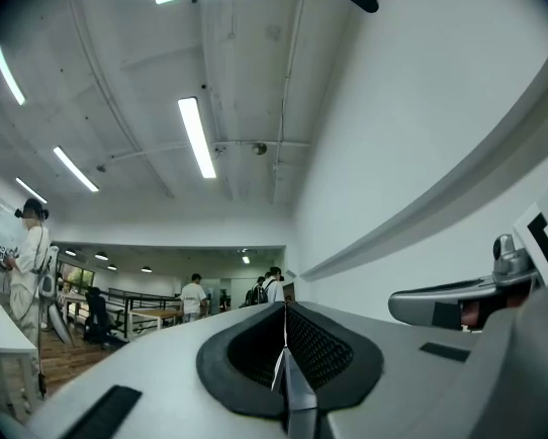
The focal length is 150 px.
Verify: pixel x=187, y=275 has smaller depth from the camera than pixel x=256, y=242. Nope
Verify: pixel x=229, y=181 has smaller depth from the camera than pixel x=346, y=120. Nope
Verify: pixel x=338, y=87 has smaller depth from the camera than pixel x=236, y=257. Yep
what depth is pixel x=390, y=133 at Close to 0.65 m.
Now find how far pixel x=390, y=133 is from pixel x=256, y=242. ~2.71 m
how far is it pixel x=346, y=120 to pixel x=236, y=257 About 4.52 m.
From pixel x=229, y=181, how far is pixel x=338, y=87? Somewhere around 2.29 m.
